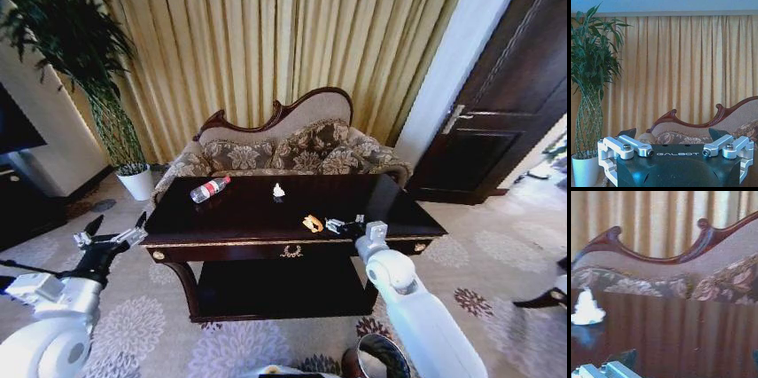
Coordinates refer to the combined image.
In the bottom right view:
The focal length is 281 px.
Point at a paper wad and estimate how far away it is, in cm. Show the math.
Location: (587, 309)
Endpoints: (574, 324), (596, 302)
Apparent size = √((596 − 574)² + (324 − 302)²) = 31 px
True size ≈ 4.9 cm
Distance = focal length × true size ÷ apparent size = 281 × 4.9 ÷ 31 = 44.4 cm
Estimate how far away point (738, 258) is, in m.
1.659
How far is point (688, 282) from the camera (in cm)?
164.1
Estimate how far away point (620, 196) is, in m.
2.252
